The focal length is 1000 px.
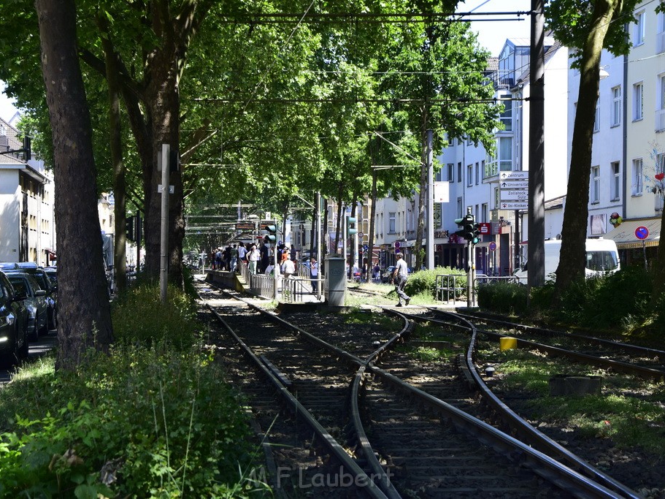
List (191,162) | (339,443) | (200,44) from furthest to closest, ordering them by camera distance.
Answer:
(191,162)
(200,44)
(339,443)

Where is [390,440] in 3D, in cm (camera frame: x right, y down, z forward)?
(52, 172, 904)

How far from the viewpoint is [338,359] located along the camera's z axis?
16.3m

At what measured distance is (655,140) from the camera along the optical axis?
4464 cm

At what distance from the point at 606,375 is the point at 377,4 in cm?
1534

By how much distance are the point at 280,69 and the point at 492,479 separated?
30.8 metres

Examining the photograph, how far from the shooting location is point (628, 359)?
52.3 feet

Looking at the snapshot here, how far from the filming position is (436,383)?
517 inches

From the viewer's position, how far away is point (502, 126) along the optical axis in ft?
172

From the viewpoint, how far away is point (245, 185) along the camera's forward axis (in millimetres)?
51575

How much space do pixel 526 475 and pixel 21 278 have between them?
58.8 feet

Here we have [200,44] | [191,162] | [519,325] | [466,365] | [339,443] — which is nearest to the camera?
[339,443]

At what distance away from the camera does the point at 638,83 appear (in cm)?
4689

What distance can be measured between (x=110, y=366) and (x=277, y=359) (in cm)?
813

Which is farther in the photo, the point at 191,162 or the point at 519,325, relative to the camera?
the point at 191,162

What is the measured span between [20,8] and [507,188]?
45.0 feet

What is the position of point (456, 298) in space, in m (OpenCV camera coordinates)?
(4.85, 1.91, 39.28)

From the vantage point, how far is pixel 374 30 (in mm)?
28094

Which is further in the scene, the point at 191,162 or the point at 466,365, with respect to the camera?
the point at 191,162

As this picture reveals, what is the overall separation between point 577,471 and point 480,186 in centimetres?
7046

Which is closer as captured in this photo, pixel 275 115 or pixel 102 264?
pixel 102 264

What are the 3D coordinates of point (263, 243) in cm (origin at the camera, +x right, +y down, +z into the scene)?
(-449, -38, 6570)

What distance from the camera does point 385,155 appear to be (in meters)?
56.8
